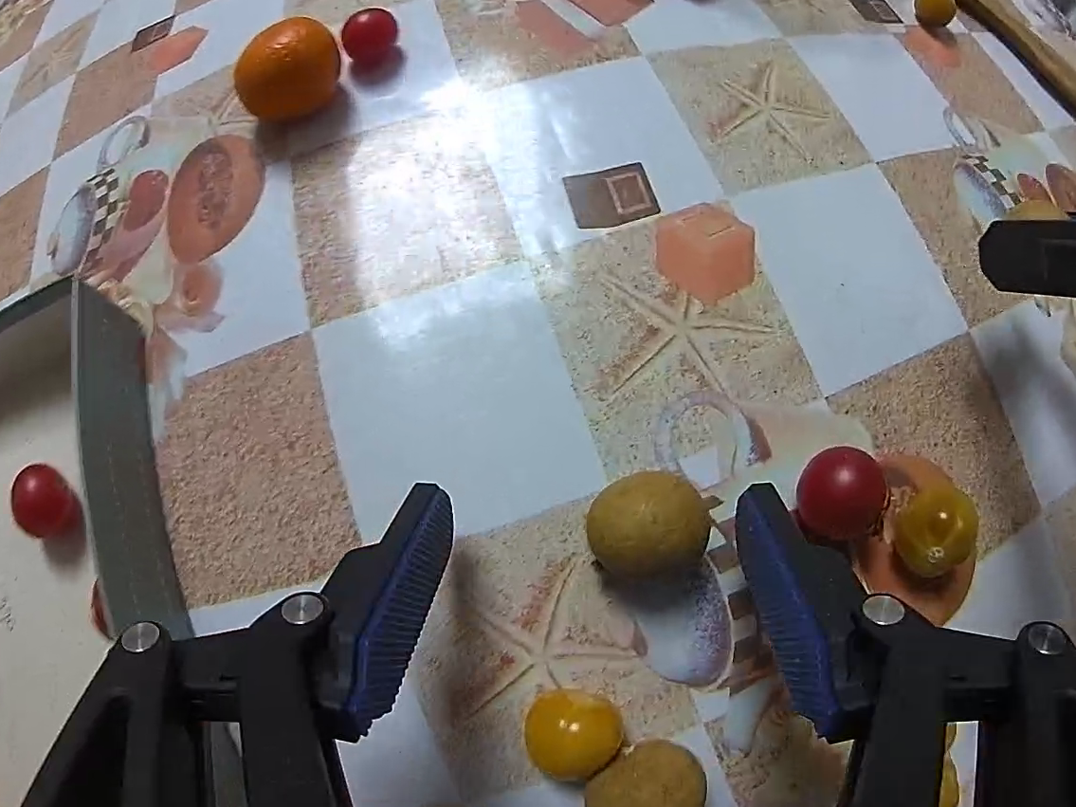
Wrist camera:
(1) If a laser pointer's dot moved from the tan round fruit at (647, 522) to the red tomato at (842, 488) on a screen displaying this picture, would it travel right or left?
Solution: right
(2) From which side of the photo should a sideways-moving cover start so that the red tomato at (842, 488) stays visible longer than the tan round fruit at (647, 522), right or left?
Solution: left
